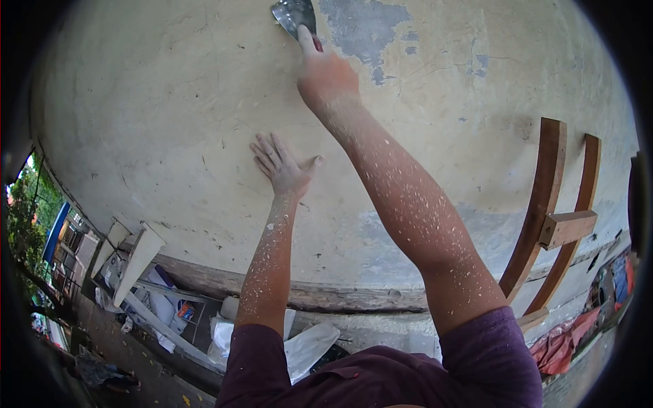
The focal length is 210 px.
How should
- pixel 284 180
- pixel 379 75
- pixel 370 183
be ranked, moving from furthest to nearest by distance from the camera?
pixel 284 180, pixel 379 75, pixel 370 183

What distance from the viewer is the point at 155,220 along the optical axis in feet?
2.687

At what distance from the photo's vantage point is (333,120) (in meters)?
0.218

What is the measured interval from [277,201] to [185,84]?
1.078ft

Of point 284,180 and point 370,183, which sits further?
point 284,180

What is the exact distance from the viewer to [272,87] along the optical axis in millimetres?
322

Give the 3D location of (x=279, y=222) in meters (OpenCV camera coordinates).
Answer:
(-0.088, 0.032, 0.378)

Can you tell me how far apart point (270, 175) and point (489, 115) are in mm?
483

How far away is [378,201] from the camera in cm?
22.2

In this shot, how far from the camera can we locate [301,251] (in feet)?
2.638

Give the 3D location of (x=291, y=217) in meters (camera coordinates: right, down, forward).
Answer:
(-0.067, 0.023, 0.397)

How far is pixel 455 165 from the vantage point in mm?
399

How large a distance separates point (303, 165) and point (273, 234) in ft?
0.569

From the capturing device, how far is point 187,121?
378 millimetres

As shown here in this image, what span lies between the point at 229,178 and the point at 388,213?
450mm

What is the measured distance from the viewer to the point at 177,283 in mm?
2186

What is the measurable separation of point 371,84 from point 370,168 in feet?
0.621

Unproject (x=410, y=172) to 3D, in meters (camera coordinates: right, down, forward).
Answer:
(0.087, -0.034, 0.204)

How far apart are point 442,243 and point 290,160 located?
0.329m

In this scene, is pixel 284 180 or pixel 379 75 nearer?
pixel 379 75

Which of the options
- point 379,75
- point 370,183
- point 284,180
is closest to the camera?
point 370,183

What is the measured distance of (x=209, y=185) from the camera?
0.550 meters
